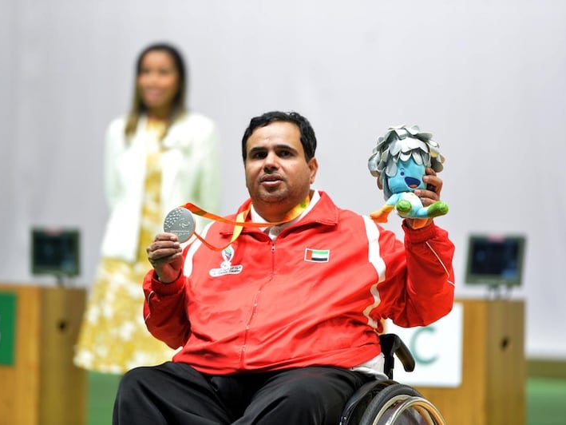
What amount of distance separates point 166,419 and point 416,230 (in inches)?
26.5

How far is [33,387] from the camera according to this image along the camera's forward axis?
8.90 meters

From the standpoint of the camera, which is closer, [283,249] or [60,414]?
[283,249]

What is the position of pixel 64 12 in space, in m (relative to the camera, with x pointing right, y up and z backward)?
(-1.36, 1.25, -13.86)

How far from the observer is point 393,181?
4739 millimetres

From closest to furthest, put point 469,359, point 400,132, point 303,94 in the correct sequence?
point 400,132 → point 469,359 → point 303,94

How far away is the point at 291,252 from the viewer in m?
5.14

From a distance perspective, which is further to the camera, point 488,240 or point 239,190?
point 239,190

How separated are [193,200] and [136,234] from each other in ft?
1.08

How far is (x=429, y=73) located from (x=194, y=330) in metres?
7.75

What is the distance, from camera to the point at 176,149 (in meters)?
8.76

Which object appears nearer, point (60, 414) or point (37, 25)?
point (60, 414)

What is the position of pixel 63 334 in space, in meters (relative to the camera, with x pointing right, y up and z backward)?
(-0.91, -0.50, -9.20)

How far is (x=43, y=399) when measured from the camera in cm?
902

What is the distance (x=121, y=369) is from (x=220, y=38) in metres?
4.74

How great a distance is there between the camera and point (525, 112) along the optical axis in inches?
502

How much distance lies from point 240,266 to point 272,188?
21 cm

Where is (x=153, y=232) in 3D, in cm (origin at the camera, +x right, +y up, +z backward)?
(-51, -8, -871)

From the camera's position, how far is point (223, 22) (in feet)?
43.3

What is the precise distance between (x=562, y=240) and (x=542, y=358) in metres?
0.74

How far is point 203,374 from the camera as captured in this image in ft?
16.5

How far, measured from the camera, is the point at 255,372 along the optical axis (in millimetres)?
4887

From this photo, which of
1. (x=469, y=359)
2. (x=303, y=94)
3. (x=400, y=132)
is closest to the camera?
(x=400, y=132)
